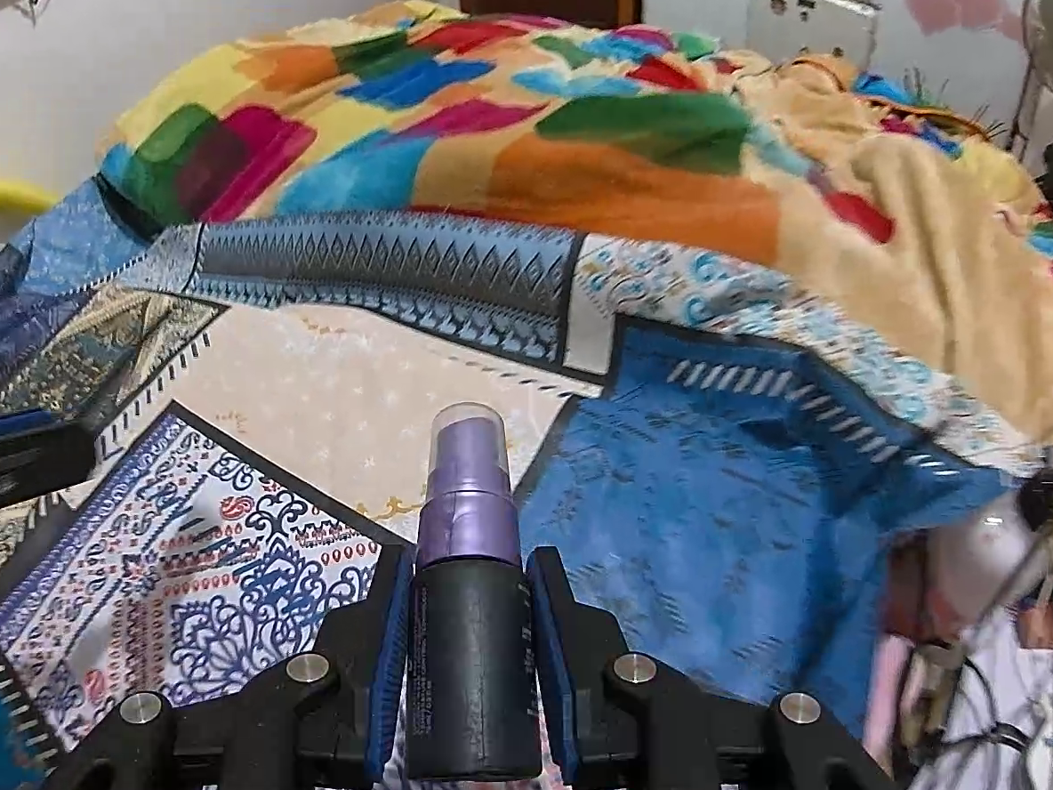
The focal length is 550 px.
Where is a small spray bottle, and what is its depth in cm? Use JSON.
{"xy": [472, 606], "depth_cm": 9.3}
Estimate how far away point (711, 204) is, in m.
0.279
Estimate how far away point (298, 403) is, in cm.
26.1
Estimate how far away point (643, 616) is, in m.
0.182
